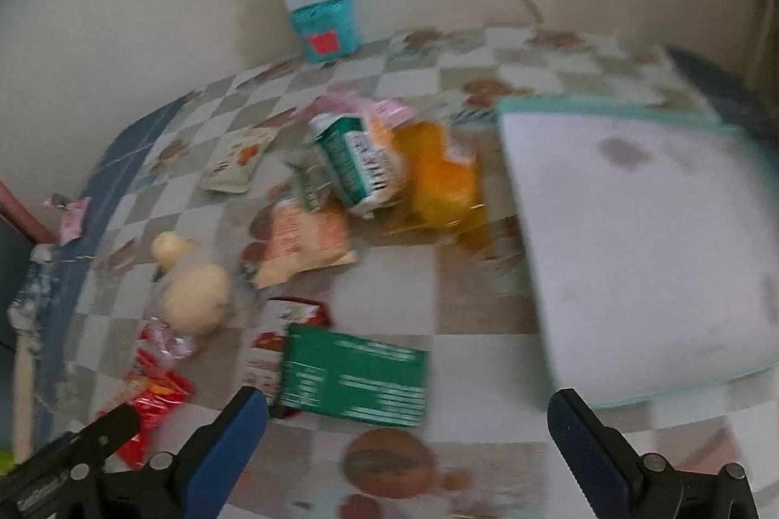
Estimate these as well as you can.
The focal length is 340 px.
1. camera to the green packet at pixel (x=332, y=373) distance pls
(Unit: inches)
6.1 in
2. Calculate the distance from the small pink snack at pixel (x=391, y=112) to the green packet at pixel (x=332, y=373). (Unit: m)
0.214 m
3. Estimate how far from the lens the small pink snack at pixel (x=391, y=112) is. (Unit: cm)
25.5 cm
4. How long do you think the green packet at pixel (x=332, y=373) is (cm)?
7.1 cm
